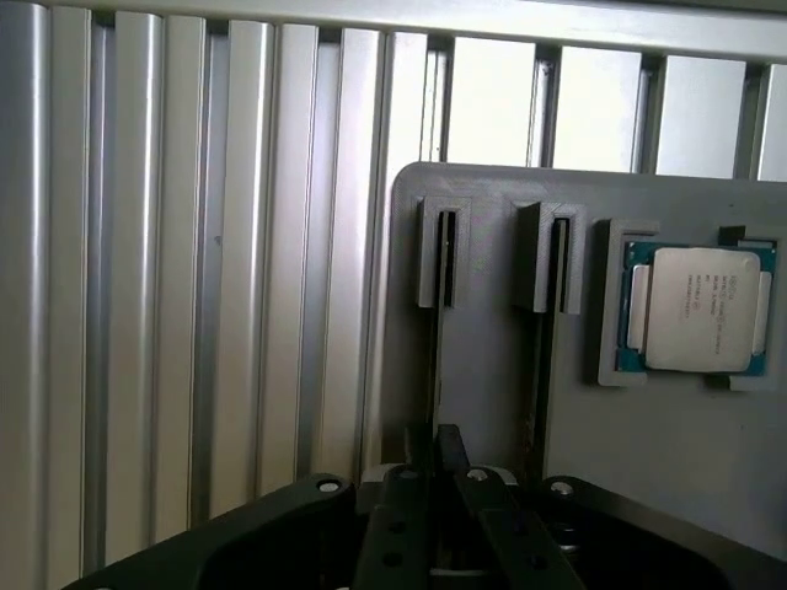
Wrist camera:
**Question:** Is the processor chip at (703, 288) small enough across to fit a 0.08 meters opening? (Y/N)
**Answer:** Y

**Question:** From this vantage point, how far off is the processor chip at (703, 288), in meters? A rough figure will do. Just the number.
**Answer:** 0.16

